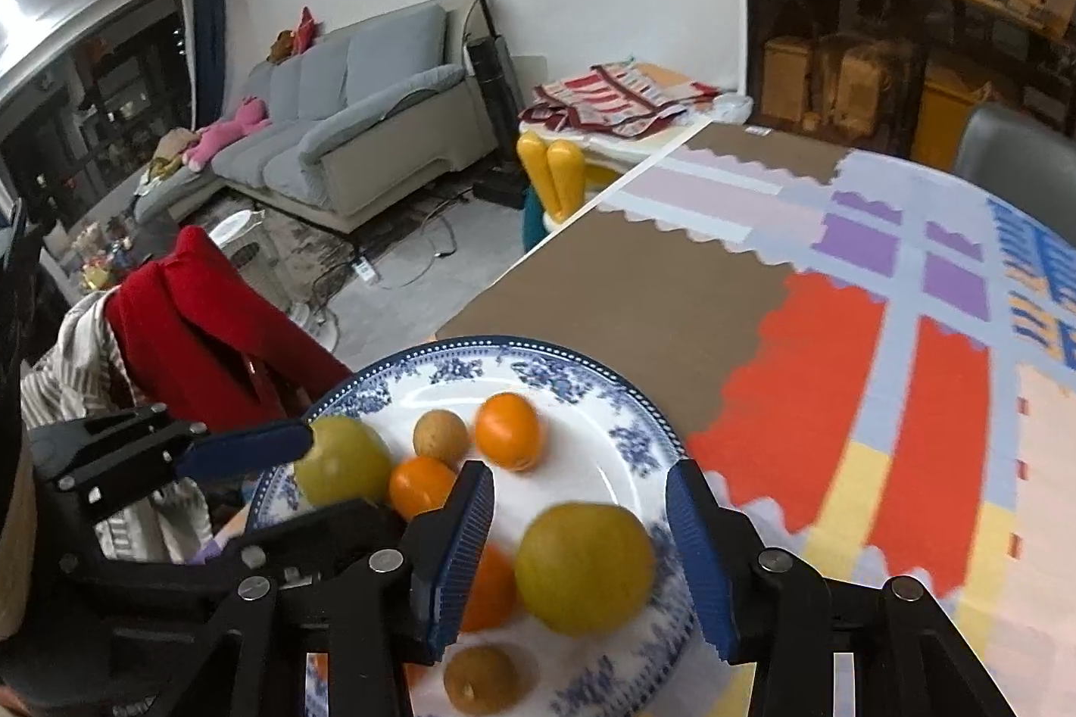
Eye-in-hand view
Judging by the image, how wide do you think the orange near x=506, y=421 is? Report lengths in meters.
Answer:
0.030 m
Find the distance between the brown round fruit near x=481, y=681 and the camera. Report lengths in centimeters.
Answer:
12.5 cm
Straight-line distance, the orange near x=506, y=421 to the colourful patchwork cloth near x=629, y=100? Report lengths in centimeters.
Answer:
123.0 cm
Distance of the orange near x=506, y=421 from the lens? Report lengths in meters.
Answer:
0.198 m
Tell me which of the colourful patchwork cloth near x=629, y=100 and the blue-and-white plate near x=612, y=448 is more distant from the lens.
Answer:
the colourful patchwork cloth
